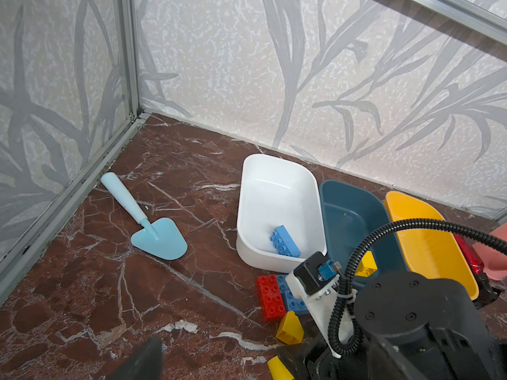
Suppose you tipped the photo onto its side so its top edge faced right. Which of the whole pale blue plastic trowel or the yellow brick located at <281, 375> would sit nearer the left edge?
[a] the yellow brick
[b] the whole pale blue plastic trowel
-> a
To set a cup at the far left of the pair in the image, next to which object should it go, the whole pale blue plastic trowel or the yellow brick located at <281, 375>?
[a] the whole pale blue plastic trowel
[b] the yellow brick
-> a
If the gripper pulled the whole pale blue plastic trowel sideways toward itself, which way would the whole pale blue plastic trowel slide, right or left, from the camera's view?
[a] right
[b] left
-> a
